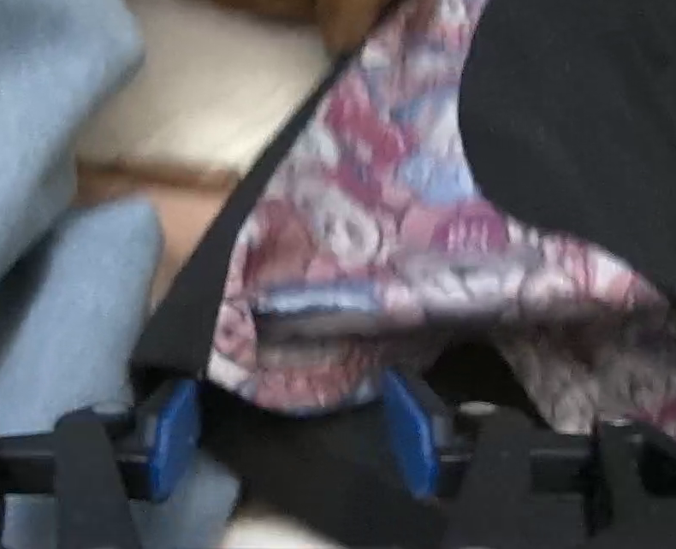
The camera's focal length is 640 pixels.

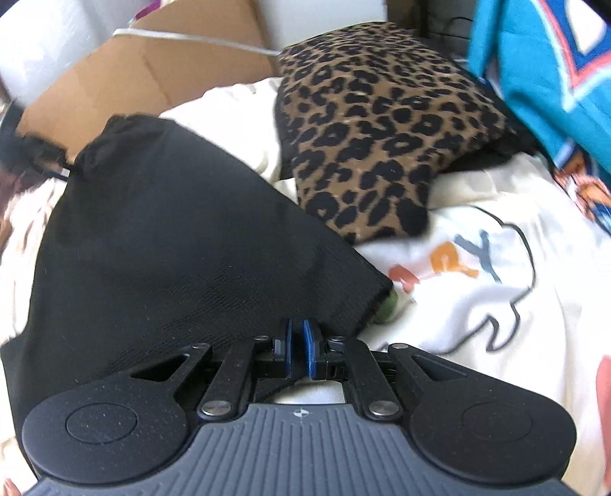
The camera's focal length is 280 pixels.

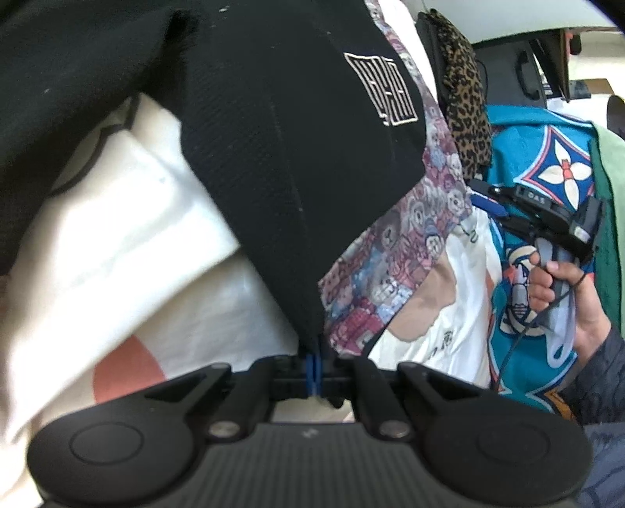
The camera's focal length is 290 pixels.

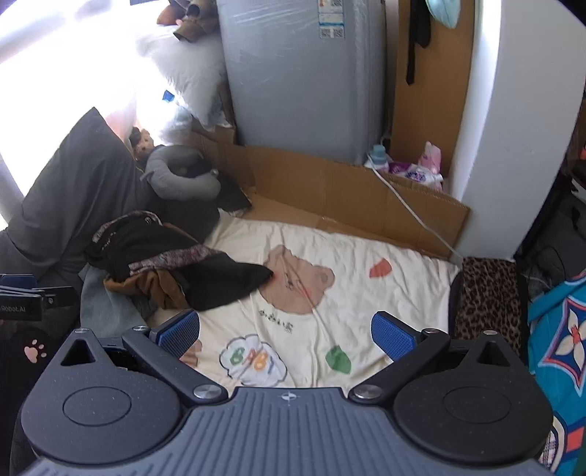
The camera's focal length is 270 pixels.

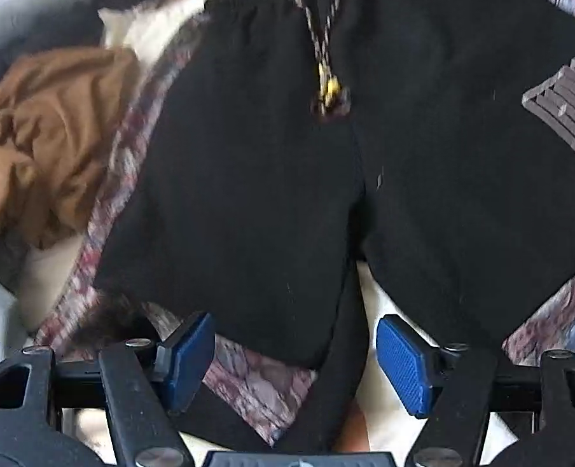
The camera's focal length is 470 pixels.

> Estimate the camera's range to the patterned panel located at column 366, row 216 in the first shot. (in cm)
21.3 cm.
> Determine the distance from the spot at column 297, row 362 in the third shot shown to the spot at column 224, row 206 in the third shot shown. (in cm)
6.7 cm.
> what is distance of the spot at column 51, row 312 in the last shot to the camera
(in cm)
45.7 cm.
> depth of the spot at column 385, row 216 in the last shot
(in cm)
33.6 cm.
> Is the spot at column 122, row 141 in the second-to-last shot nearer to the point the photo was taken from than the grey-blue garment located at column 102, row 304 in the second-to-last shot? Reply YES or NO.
NO.
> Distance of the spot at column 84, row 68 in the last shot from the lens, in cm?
57.7 cm.
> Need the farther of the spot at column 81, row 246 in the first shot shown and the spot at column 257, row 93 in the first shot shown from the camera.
The spot at column 257, row 93 in the first shot shown.
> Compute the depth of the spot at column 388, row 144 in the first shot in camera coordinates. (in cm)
24.4 cm.
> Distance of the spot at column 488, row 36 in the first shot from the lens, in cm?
31.8 cm.
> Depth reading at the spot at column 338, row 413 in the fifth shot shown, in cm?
29.5 cm.
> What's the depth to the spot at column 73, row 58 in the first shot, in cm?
15.3 cm.
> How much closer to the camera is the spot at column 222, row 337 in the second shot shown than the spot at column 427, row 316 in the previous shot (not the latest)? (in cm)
46.2 cm.
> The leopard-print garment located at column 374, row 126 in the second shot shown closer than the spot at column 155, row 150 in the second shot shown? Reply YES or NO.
YES.
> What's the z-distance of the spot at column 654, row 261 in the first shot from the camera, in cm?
28.7 cm.
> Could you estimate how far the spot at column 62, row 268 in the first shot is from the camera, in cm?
15.4 cm.
